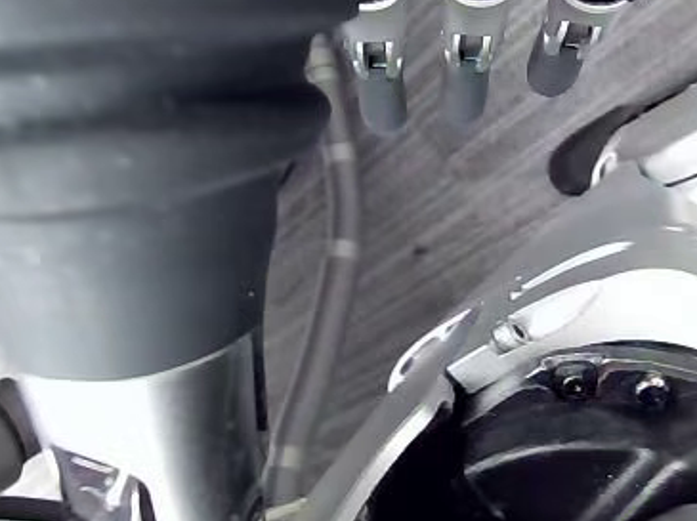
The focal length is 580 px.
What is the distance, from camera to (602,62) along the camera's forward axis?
1.834 feet

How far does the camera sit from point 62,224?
0.049 metres

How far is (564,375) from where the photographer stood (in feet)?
0.558

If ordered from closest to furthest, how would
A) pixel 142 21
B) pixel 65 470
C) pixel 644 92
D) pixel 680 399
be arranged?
pixel 142 21 < pixel 65 470 < pixel 680 399 < pixel 644 92

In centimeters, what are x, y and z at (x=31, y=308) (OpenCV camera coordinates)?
(-2.8, 0.4, 5.3)

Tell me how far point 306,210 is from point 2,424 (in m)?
0.484

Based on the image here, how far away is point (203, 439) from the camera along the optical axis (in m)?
0.066

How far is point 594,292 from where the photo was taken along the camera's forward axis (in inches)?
7.09

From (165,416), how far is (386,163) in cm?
68.6

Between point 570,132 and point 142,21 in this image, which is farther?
point 570,132

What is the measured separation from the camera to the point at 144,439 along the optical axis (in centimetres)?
6.3

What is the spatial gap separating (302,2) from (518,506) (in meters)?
0.142

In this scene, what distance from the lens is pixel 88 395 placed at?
0.193ft

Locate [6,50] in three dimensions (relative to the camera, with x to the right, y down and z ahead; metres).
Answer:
(-0.024, -0.015, 0.042)

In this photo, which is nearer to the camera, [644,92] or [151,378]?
[151,378]

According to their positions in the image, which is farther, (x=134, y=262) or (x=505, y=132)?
(x=505, y=132)

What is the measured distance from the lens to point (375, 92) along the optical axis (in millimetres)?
164

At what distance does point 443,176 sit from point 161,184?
2.178 ft

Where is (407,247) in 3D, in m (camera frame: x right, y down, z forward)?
(0.079, -0.018, 0.757)

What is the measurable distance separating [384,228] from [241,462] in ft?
2.300

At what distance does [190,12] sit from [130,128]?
0.033 ft

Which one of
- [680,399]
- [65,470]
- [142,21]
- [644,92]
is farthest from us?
[644,92]

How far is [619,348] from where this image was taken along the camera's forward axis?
173mm
